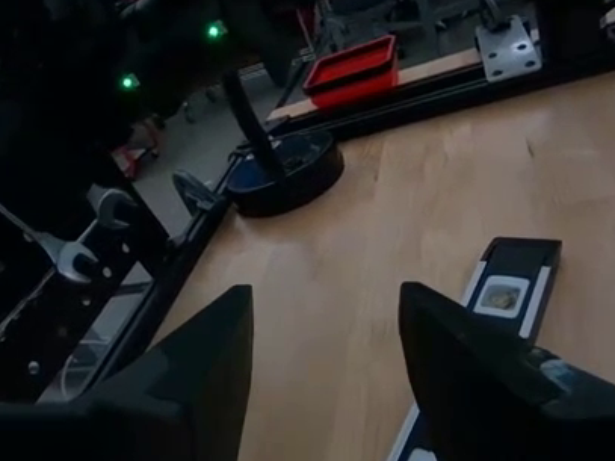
Q: Left/right offset of the wrench at <108, 198> with respect to the end effector?
A. 7in left
B. 7in right
A: A. 7in left
Q: Please report the distance between the lens and the wrench at <108, 198>.
A. 8in
B. 35in
C. 17in
D. 4in
A: C. 17in
